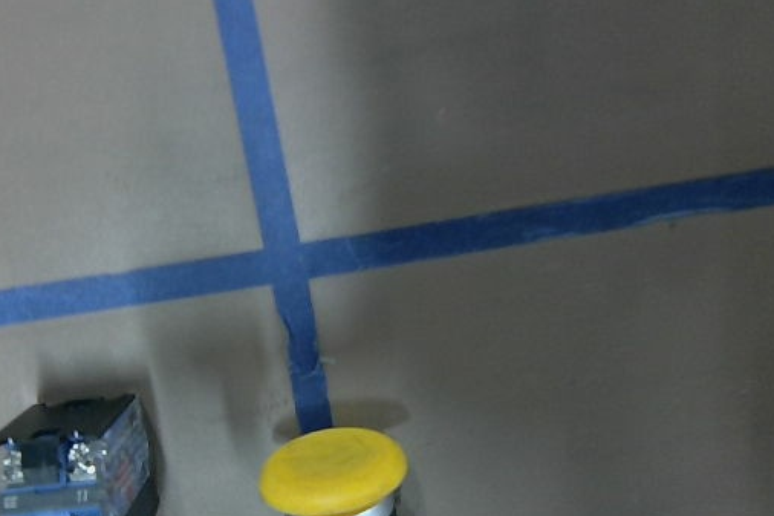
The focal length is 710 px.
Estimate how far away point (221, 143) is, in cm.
18.7
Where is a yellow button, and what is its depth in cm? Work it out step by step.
Location: (331, 475)
Endpoints: (262, 473), (406, 473)
Size in the image = 406 − 262 = 144 px
Actual size ≈ 3.7 cm
Depth = focal length × actual size ÷ size in the image = 710 × 3.7 ÷ 144 = 18.2 cm
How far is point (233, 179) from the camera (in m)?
0.189
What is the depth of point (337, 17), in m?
0.181
